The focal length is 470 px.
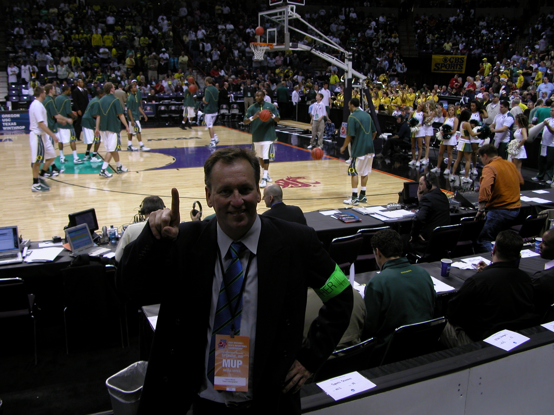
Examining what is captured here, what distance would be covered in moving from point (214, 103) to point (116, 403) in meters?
12.6

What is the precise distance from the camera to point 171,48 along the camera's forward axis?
24.4 metres

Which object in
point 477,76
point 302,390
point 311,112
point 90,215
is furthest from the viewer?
point 477,76

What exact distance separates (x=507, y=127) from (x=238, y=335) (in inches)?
418

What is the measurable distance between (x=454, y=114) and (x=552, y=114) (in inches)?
75.7

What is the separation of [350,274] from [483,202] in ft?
8.11

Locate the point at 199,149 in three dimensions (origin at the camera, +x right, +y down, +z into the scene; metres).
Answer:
(-2.21, -1.65, 13.41)

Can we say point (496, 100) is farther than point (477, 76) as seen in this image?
No

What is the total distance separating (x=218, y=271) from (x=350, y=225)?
13.6ft

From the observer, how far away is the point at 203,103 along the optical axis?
46.6 ft

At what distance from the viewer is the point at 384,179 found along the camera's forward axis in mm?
10266

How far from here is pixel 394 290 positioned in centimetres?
314

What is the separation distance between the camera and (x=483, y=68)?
68.7 ft

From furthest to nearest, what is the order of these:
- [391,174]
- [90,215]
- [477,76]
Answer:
[477,76]
[391,174]
[90,215]

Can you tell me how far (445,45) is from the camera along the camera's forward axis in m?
26.8

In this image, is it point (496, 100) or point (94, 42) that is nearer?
point (496, 100)

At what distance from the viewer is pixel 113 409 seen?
2029 millimetres

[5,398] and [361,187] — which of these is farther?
[361,187]

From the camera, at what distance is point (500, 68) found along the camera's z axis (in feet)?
64.8

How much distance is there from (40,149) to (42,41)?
15.6 metres

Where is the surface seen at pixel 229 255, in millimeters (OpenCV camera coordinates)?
(-171, 173, 1695)

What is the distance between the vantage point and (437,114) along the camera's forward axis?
11.7 meters

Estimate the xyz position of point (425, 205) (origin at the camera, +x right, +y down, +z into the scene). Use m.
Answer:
(1.76, -0.02, 5.58)
